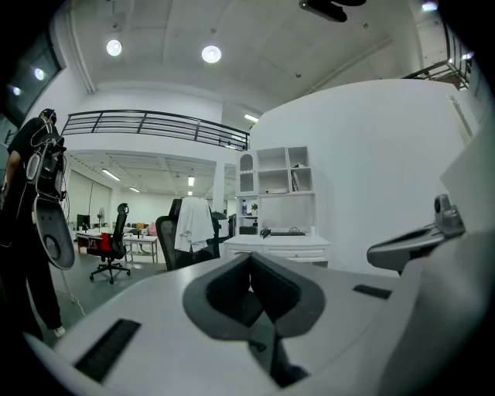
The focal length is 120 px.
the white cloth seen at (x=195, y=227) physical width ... 26.2 cm
